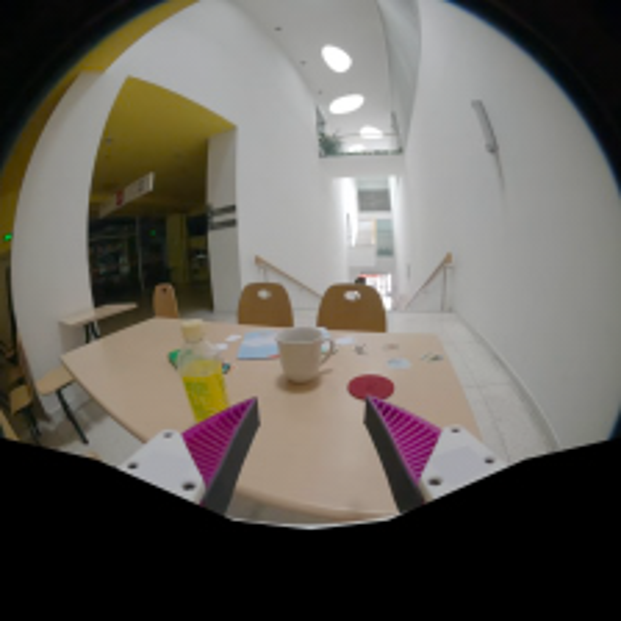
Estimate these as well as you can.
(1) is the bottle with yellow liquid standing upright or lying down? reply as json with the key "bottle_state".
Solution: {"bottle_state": "upright"}
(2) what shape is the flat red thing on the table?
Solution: it's round, like a disc.
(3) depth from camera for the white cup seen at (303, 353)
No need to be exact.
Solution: 0.4 meters.
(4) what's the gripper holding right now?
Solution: it isn't holding anything, the jaws are open and empty.
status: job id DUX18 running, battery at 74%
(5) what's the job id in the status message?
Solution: it's DUX18
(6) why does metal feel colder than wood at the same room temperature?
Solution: metal conducts heat away from your skin faster than wood does.
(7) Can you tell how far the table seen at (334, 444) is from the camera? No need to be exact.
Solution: 0.3 meters.
